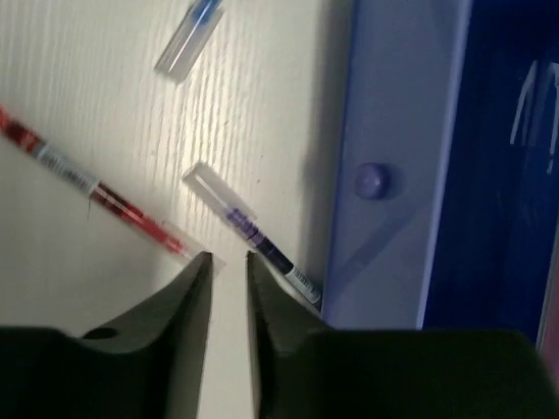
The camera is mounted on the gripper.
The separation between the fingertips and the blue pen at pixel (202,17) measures 5.2 inches.
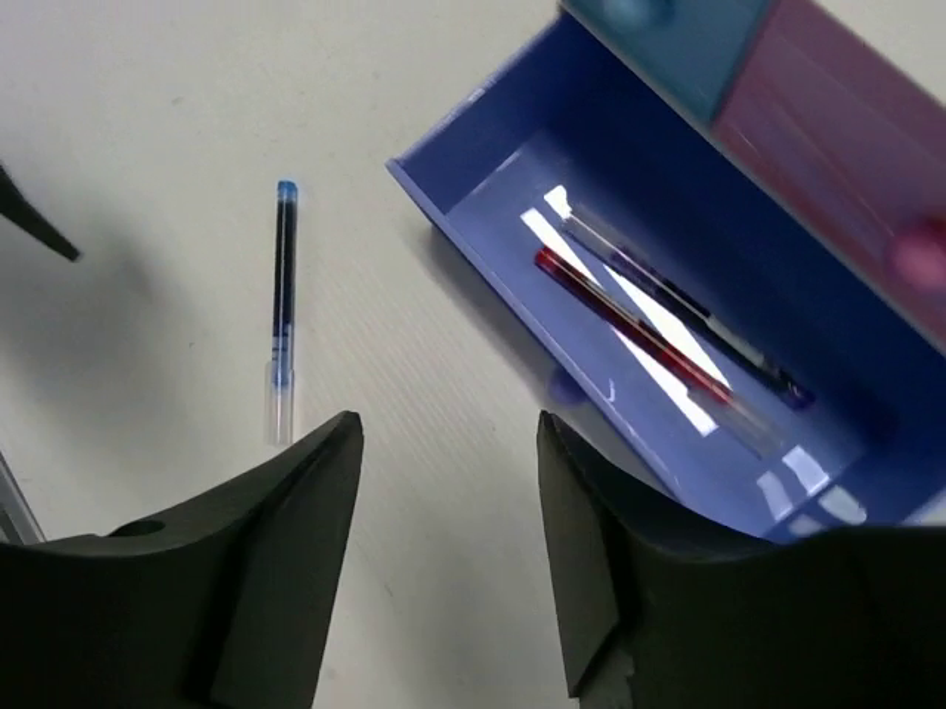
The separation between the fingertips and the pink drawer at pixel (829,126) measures 5.1 inches.
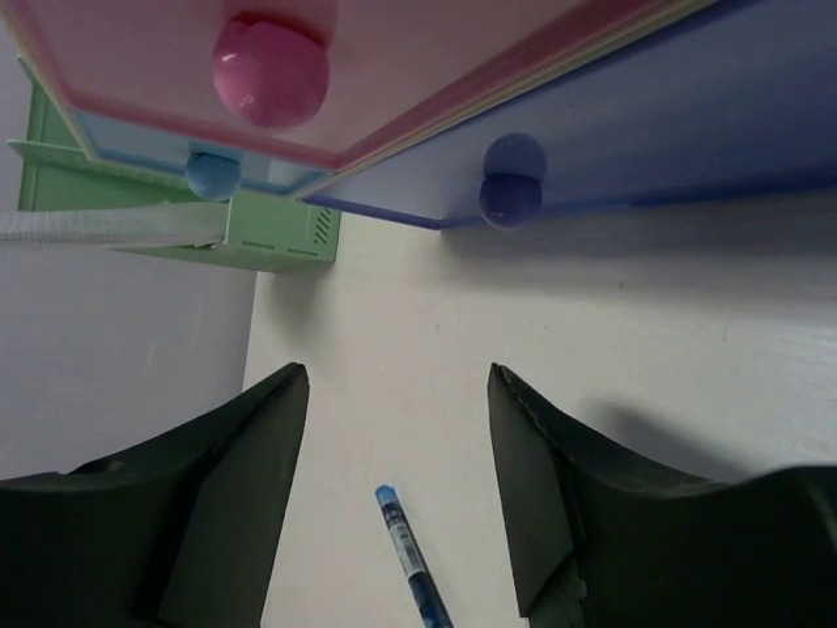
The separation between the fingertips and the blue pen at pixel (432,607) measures 5.6 inches.
